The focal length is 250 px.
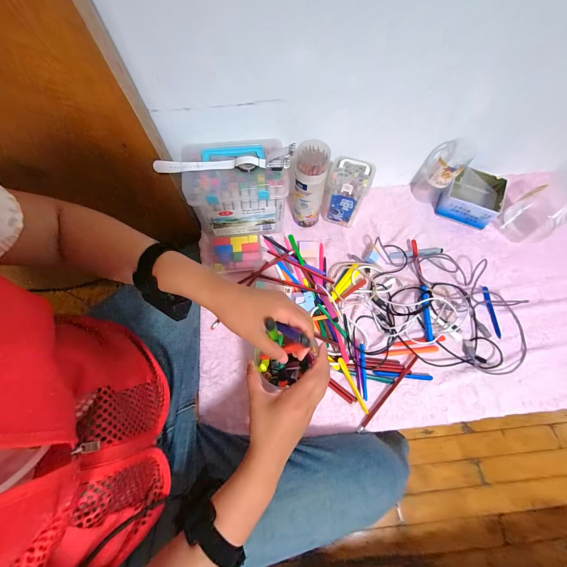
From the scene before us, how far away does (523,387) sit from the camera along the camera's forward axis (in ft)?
1.56

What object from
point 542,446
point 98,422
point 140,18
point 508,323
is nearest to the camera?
point 98,422

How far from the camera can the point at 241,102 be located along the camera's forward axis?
434 millimetres

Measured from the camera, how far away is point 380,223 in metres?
0.61

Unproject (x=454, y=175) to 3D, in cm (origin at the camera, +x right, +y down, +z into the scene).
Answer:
(37.9, -24.0, 55.3)

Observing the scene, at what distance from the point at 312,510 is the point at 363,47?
642 millimetres

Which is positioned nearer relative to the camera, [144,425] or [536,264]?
[144,425]

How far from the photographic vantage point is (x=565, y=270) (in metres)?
0.55

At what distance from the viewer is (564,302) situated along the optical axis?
52.7 centimetres

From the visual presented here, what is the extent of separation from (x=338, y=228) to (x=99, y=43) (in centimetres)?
50.1

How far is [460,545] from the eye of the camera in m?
0.78

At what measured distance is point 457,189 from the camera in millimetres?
604

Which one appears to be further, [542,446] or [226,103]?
[542,446]

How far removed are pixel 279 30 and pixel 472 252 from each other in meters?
0.58

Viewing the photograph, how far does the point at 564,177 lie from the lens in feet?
1.98

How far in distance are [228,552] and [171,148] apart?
25.85 inches

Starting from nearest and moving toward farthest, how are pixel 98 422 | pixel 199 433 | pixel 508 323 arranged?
pixel 98 422 → pixel 199 433 → pixel 508 323

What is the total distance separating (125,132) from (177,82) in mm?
116

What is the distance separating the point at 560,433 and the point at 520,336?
703mm

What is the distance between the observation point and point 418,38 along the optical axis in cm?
34.4

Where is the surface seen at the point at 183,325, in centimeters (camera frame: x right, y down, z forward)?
(-19.3, 8.2, 48.1)

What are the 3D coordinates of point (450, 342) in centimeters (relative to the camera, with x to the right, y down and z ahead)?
(33.6, 11.9, 50.3)

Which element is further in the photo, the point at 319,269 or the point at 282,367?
the point at 319,269
